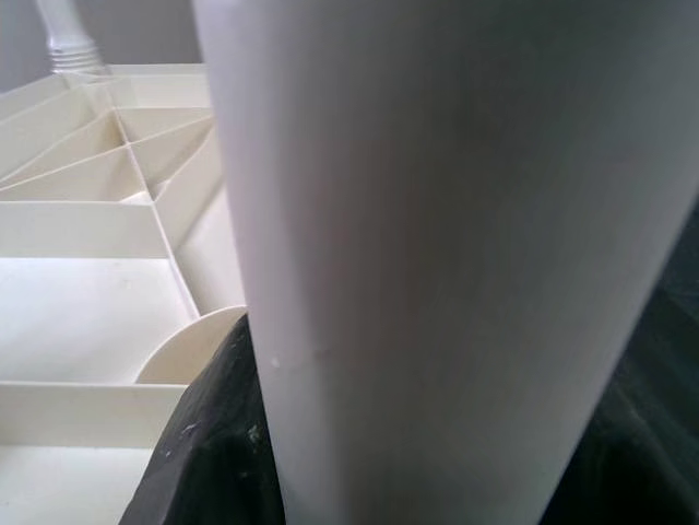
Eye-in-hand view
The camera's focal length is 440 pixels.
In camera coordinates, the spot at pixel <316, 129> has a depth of 4.6 cm.
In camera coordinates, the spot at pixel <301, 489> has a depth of 6.0 cm.
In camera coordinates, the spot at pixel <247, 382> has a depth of 6.3 cm.
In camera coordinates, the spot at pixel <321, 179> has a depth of 4.8 cm.
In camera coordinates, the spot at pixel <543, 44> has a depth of 3.9 cm.
